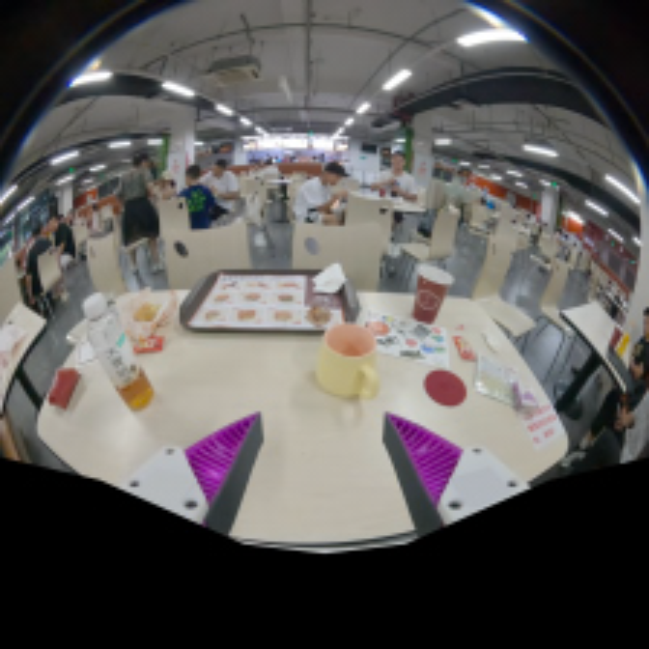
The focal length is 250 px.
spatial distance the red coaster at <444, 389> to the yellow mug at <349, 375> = 19.6 centimetres.
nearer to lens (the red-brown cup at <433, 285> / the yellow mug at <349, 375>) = The yellow mug.
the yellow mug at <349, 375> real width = 8.3 centimetres.
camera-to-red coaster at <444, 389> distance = 41.9 centimetres.
